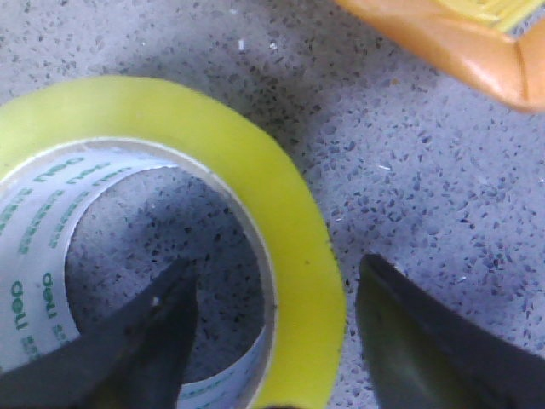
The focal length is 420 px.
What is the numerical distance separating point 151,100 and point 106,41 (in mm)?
66

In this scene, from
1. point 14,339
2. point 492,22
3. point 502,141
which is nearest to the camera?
point 492,22

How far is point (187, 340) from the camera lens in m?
0.107

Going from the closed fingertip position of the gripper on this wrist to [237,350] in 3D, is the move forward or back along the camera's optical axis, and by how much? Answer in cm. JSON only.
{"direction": "forward", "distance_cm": 2.5}

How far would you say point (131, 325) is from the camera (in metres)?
0.076

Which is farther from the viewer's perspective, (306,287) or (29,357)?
(29,357)

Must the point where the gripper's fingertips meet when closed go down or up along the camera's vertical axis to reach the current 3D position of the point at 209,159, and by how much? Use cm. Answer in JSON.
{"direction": "up", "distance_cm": 3.9}

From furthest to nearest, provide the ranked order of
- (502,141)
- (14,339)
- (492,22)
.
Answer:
1. (502,141)
2. (14,339)
3. (492,22)

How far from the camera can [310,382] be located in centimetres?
9.1

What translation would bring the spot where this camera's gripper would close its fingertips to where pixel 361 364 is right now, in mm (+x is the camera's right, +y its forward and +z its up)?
(29, 23, -25)

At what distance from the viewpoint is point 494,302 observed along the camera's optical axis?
137 millimetres

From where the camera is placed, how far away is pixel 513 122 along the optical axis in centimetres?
13.9

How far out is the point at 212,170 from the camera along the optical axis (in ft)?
0.313

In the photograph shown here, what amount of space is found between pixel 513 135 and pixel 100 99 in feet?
0.414

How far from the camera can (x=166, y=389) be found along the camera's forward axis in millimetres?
90

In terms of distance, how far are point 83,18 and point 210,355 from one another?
12.5cm

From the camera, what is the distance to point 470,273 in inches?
5.44

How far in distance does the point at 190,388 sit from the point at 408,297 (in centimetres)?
8.3

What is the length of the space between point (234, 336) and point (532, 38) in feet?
0.385

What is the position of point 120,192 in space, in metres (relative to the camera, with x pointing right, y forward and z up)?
(-0.053, 0.146, -0.002)

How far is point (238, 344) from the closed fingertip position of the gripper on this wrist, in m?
0.034

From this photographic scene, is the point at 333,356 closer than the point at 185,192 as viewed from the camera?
Yes

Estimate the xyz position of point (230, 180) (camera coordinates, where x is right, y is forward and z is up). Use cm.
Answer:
(-1.0, 9.5, 0.2)

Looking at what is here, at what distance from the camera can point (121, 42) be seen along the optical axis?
14.8 centimetres

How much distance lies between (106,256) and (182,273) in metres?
0.059

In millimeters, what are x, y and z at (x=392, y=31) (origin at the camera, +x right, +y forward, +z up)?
(23, 83, 31)

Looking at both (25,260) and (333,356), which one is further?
(25,260)
